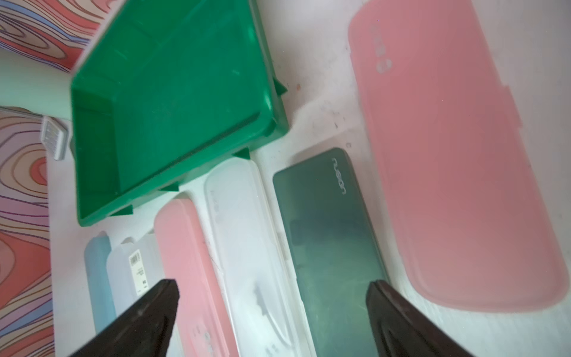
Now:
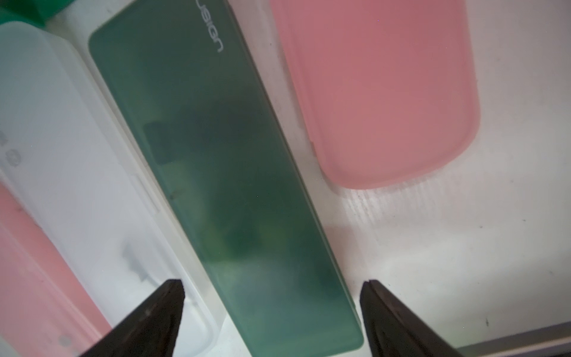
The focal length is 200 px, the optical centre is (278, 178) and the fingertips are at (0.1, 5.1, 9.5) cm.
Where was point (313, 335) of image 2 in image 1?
out of view
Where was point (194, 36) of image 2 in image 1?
[329, 183]
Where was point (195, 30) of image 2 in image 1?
[330, 181]
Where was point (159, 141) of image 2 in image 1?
[299, 234]
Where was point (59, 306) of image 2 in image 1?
[212, 311]
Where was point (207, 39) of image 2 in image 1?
[336, 186]
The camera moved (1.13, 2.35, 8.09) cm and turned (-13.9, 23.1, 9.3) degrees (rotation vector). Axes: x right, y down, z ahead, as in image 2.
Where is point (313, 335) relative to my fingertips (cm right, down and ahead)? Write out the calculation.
Same point in image 1: out of view, so can't triangulate
Depth ≈ 12.3 cm
Right of the camera ≈ 2.1 cm
Down from the camera ≈ 9.0 cm
Offset = (right, down, depth) - fingertips = (2.1, 9.0, 12.3) - (0.1, 5.1, 9.5) = (2.0, 3.9, 2.8) cm
Between the fingers? no
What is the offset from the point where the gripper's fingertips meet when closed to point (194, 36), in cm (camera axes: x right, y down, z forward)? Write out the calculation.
Same point in image 1: (329, 183)
Lens distortion: small, but non-square pixels can throw off triangulation
Depth ≈ 9.9 cm
Right of the camera ≈ -4.1 cm
Down from the camera ≈ -6.5 cm
Offset = (right, down, depth) - fingertips = (-4.1, -6.5, 9.9) - (0.1, 5.1, 9.5) = (-4.2, -11.6, 0.4) cm
Between the fingers? no
